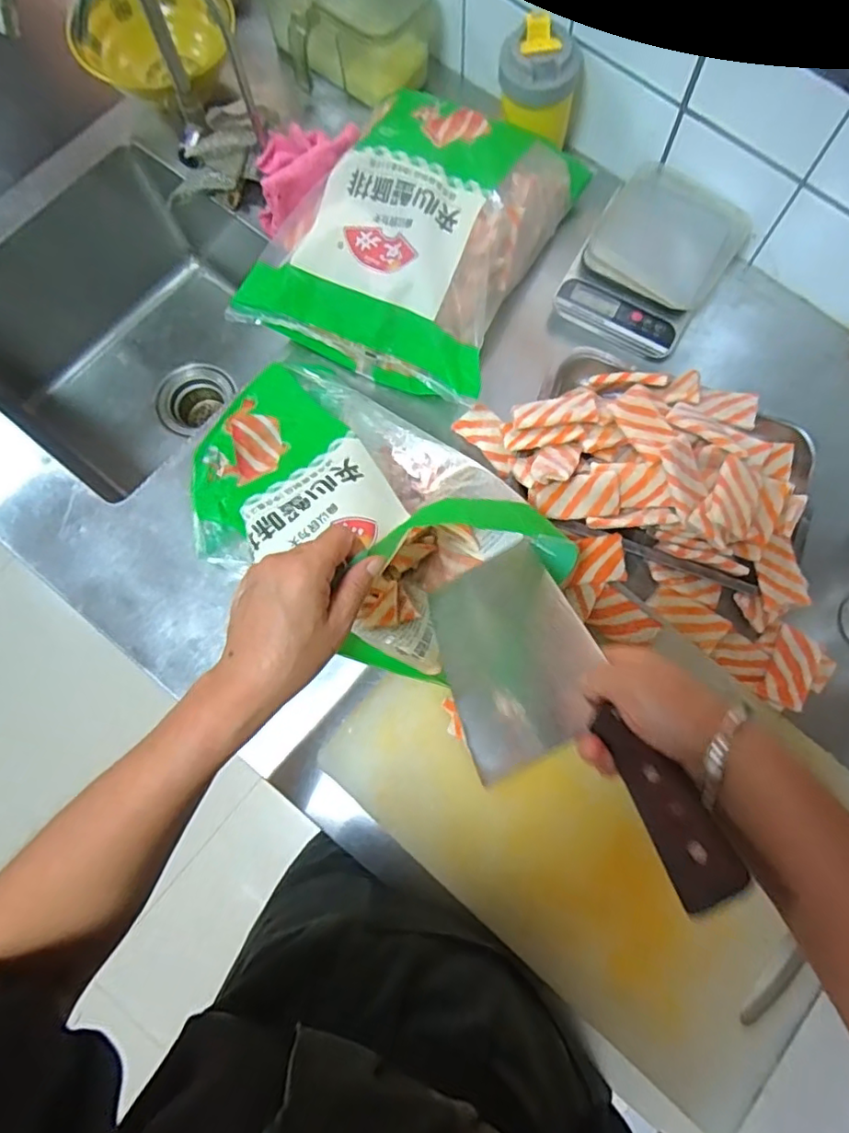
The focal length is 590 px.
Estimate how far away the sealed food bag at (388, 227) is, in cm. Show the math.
Edges: (480, 111), (348, 370)
True span ≈ 31.8 cm
Span in the image = √((480 − 348)² + (370 − 111)²) = 291 px
Distance from the camera = focal length × true span / span in the image = 590 × 31.8 / 291 = 64.5 cm
